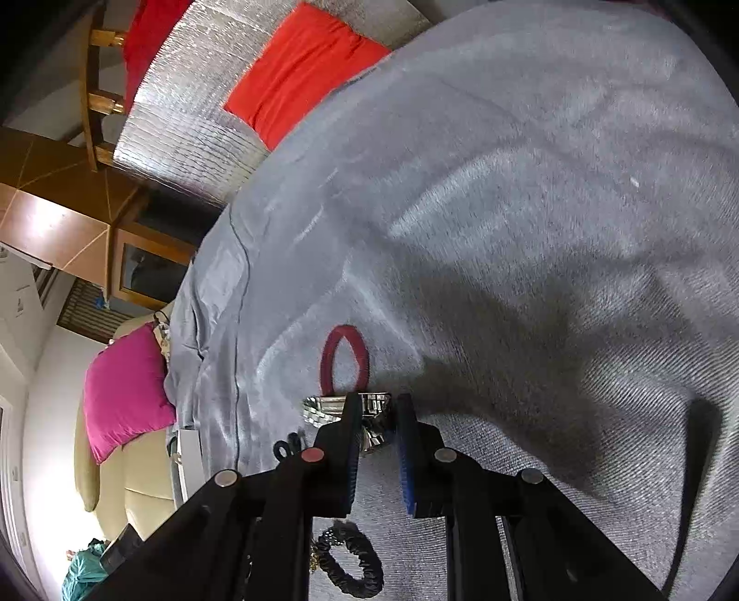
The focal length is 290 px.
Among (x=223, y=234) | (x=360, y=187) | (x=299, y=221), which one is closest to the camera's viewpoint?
(x=360, y=187)

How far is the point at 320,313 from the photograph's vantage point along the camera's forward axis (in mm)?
221

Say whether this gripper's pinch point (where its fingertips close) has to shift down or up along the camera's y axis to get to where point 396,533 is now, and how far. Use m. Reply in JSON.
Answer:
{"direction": "down", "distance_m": 0.070}

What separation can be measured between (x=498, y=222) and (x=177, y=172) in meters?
1.077

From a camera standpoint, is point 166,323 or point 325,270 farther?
point 166,323

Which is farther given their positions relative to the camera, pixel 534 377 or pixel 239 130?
pixel 239 130

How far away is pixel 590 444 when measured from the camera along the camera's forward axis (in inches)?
2.73

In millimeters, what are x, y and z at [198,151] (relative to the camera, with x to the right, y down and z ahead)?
(-595, -590, 689)

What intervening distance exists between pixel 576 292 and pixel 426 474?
0.087 m

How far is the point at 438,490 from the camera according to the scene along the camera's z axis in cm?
7.0

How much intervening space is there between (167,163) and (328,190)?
0.866 meters

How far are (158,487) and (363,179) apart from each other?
88.6cm

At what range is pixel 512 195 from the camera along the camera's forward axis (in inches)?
4.89

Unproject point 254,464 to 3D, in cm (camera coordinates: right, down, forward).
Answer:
(-12.8, 14.7, 25.8)

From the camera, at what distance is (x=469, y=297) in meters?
0.127

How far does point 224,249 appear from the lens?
525 mm

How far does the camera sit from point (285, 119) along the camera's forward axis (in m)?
0.533

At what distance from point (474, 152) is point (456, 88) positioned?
0.110 m

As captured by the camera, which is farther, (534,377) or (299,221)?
(299,221)

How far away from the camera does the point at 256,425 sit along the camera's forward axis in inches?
10.96

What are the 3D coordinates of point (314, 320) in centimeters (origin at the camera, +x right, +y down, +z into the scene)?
(-4.9, -0.5, 22.7)

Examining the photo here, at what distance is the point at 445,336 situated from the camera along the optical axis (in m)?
0.131

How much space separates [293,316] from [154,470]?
75.0cm

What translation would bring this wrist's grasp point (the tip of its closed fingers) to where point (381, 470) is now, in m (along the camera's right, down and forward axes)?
(0.003, 0.040, 0.009)

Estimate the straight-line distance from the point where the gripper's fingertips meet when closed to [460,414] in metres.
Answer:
0.039

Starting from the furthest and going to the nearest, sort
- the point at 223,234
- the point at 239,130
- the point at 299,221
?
the point at 239,130
the point at 223,234
the point at 299,221

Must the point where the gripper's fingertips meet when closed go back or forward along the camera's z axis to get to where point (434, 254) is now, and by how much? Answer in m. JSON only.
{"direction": "forward", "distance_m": 0.020}
